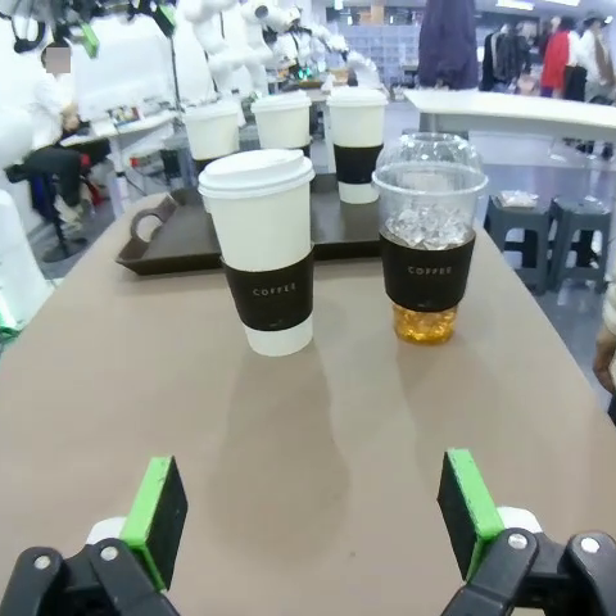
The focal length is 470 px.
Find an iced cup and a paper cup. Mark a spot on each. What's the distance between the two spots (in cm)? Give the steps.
Iced cup: at (427, 236), depth: about 35.0 cm
Paper cup: at (259, 250), depth: about 34.1 cm
Difference across the image: about 12.7 cm
Depth difference = 35.0 - 34.1 = 0.9 cm
Total distance = sqrt(difference across the image^2 + depth difference^2) = sqrt(12.7^2 + 0.9^2) = 12.7 cm
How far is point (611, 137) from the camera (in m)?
1.68
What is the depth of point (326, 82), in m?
2.27
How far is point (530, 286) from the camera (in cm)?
212.6
